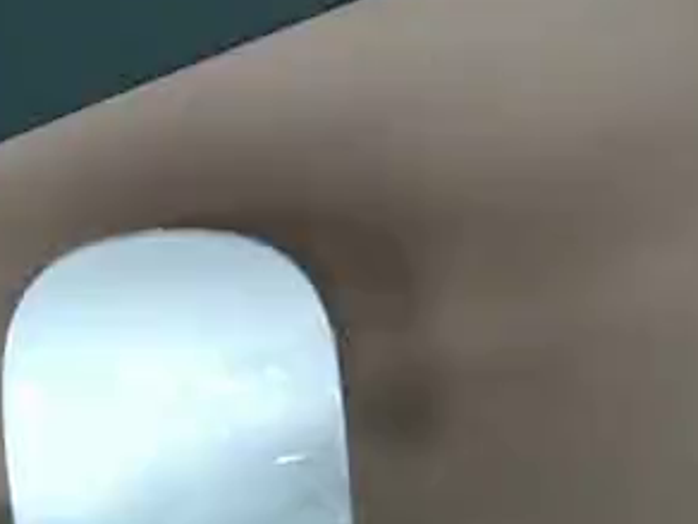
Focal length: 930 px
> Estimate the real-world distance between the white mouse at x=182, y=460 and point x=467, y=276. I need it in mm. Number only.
59
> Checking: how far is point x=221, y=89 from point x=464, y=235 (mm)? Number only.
49
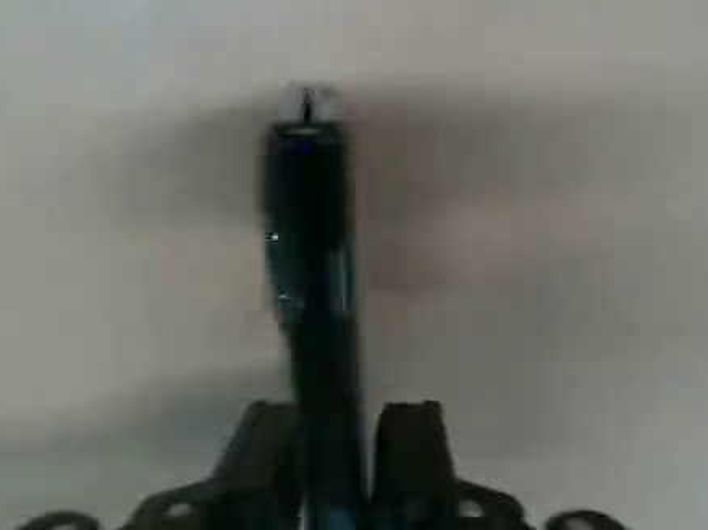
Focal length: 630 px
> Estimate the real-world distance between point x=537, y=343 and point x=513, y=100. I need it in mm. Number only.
76
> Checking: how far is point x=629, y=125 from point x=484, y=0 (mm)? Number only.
54
